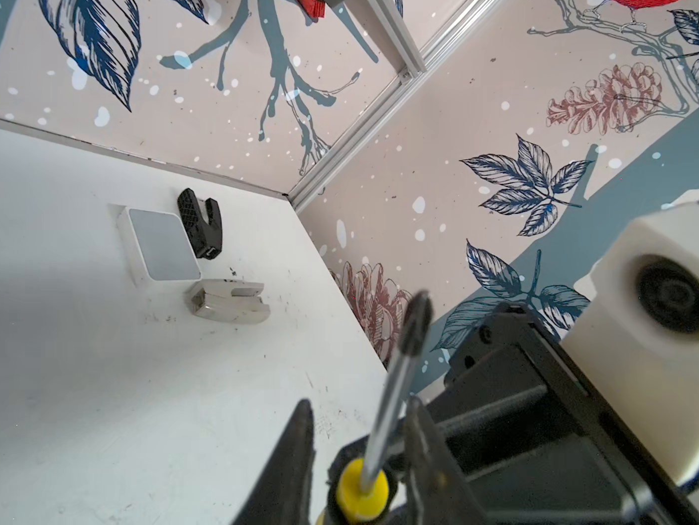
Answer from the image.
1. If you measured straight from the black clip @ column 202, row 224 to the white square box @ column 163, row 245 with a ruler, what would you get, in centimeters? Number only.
7.1
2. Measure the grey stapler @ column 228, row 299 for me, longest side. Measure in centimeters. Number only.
9.2
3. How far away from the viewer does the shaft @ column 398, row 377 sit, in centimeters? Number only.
6.6
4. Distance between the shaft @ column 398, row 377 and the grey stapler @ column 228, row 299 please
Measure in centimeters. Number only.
40.0
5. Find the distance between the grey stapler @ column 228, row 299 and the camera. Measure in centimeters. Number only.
42.2
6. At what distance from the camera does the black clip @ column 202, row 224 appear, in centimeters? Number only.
46.9
